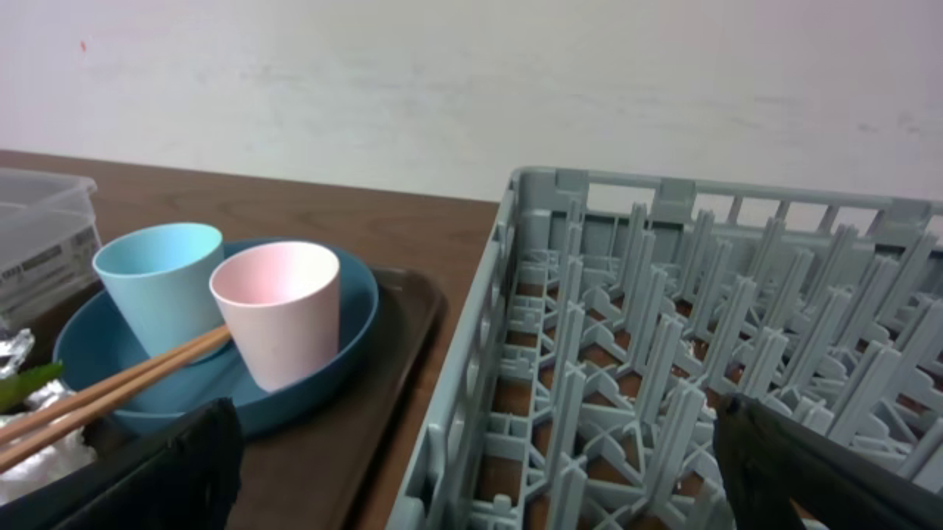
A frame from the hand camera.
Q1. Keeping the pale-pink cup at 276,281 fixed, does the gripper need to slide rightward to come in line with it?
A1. Nope

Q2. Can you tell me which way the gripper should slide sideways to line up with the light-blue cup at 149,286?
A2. Left

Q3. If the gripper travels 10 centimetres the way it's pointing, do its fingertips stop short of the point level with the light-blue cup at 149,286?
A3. Yep

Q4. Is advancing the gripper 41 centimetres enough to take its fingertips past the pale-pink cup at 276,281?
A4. Yep

